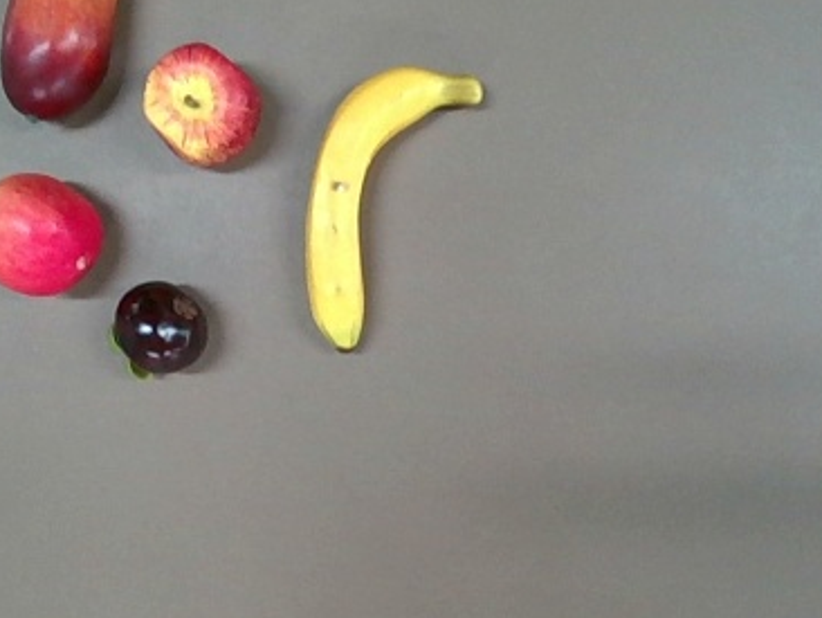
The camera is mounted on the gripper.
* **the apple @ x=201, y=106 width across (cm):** 7
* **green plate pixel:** not in the image
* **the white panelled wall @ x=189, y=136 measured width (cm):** not in frame
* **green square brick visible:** no
